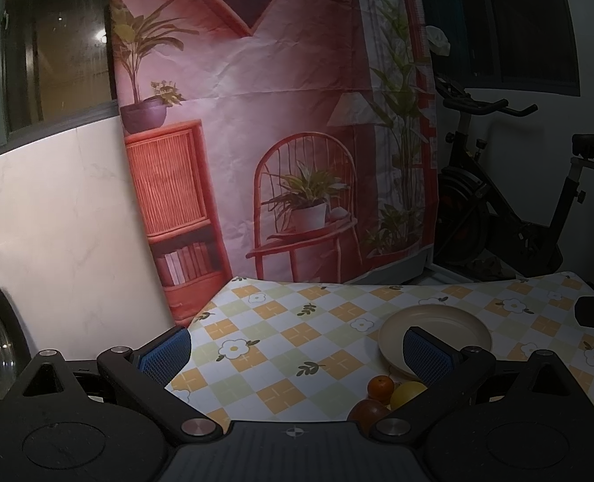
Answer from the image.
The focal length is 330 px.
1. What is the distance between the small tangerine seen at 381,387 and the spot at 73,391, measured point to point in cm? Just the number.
42.2
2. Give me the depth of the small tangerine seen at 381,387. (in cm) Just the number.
41.2
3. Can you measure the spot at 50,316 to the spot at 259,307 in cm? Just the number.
93.5
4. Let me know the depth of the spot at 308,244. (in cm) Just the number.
116.6
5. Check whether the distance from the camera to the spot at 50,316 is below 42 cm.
No.
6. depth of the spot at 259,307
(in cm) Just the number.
69.0
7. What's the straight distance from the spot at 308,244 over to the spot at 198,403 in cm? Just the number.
78.0
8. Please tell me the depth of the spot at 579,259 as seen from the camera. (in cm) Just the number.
119.5
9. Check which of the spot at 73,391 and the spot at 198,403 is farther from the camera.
spot at 198,403
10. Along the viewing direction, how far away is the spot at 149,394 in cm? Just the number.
7.0
